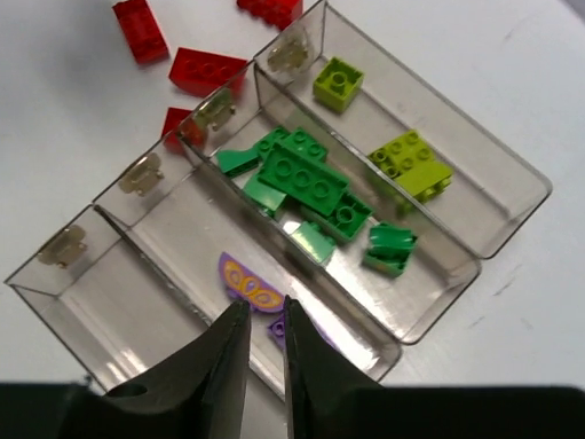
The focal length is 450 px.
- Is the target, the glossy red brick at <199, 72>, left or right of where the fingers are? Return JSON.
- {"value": "left"}
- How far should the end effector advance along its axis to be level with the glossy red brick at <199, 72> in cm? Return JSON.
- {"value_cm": 29.2}
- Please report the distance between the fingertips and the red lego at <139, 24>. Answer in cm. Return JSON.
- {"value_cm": 36.6}
